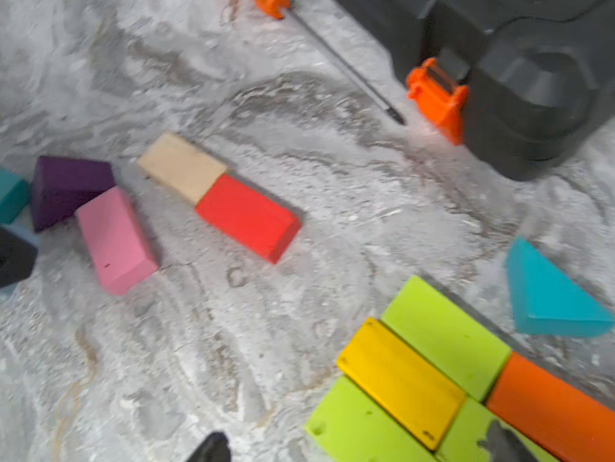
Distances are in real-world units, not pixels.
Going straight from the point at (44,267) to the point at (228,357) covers 139 millimetres.
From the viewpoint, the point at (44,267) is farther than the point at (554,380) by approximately 106 millimetres.
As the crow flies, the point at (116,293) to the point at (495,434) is 231 millimetres.
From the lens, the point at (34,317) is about 270 millimetres away.
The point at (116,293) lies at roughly 263 millimetres from the camera.
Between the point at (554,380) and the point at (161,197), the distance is 256 millimetres.
